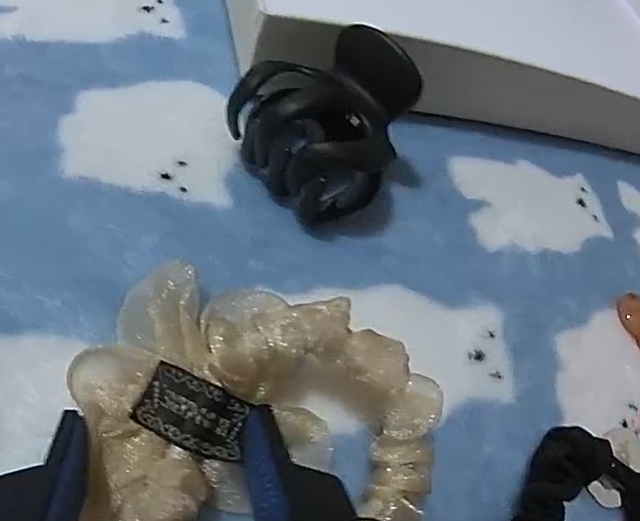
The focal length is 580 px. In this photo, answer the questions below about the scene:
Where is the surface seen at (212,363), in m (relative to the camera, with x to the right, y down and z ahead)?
(-0.023, 0.022, 0.123)

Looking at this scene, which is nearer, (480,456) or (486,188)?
(480,456)

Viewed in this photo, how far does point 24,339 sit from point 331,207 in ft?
0.291

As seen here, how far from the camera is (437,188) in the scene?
0.640ft

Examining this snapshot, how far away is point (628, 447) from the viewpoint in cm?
16.2

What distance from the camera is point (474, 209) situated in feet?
0.642

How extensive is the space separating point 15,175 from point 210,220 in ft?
0.186

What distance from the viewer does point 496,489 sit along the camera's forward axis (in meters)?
0.146

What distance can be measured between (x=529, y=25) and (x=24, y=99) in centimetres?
25.6

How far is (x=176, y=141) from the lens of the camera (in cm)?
16.9

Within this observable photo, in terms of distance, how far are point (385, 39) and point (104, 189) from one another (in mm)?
91

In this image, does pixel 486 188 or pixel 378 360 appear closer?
pixel 378 360

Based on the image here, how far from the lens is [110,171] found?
156mm

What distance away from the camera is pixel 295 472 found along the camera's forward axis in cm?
9.7

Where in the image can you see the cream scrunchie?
(267, 335)

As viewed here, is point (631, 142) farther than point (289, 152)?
Yes

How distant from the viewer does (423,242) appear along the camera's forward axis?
0.180m

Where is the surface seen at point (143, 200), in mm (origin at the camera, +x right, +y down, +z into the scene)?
(-48, -17, 154)
